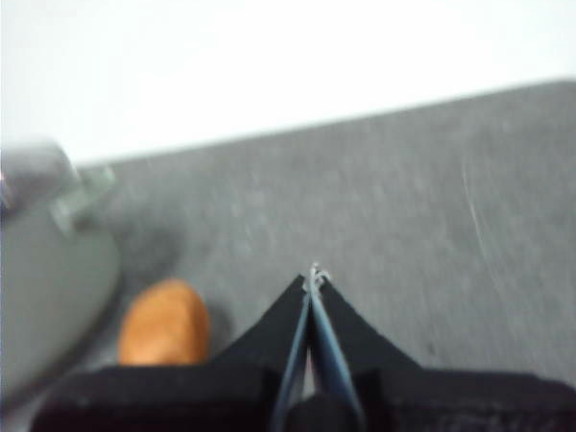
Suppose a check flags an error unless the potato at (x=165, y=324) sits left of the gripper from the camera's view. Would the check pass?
yes

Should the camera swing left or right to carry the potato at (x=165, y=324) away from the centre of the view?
right

